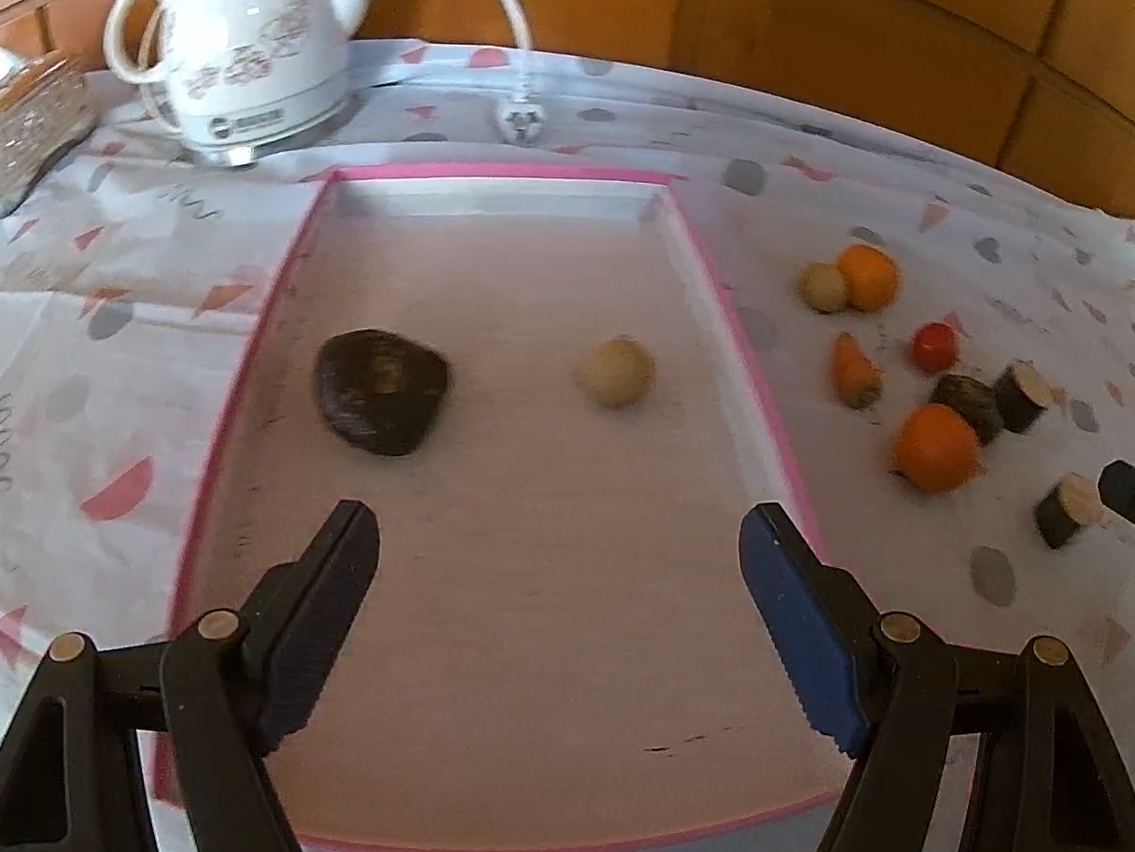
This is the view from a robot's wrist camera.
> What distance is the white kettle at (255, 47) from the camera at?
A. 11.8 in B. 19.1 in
A
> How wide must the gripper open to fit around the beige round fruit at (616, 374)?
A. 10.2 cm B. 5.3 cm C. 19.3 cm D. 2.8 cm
D
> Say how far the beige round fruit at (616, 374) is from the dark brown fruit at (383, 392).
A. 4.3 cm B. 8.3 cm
B
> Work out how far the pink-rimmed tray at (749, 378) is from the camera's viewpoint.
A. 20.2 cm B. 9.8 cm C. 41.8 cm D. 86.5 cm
A
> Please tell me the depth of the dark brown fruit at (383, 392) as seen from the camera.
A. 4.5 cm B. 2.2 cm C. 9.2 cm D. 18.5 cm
D
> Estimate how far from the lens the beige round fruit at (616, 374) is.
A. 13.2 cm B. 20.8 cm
B
